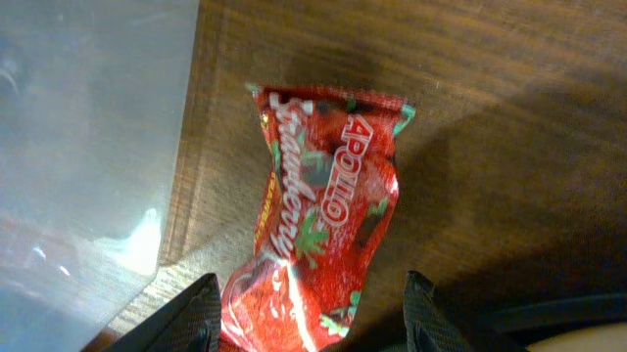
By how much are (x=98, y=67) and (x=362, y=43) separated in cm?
10.8

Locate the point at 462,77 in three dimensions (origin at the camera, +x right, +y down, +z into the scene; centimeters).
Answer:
(4.9, -3.3, 10.5)

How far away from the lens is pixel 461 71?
0.10 m

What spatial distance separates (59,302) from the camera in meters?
0.17

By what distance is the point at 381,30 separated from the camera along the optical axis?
0.350ft

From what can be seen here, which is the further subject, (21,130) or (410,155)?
(21,130)

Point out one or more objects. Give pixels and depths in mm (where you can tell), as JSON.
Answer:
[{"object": "clear tub", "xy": [79, 147]}, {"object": "wrapper", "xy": [323, 215], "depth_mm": 91}, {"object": "table", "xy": [509, 116], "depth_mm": 105}]

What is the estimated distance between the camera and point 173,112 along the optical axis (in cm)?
12.9

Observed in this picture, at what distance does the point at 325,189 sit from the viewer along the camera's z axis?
9.1 cm

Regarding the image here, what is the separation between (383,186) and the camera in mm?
93

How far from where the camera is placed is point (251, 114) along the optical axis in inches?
4.86

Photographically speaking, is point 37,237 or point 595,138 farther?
point 37,237

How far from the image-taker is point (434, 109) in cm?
10.9

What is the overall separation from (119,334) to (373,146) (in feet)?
0.57

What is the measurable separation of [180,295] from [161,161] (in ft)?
0.25

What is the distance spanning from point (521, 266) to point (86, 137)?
186 mm

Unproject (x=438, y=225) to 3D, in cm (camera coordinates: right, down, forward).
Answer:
(4.6, 1.8, 11.8)

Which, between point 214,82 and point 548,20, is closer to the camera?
point 548,20
